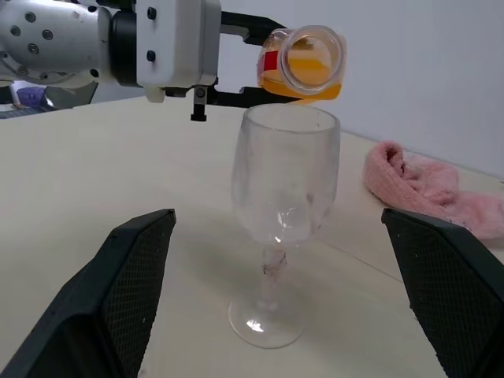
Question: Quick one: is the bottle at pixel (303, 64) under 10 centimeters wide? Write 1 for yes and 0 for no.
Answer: 1

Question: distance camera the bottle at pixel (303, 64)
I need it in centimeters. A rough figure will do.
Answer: Depth: 18 centimeters.

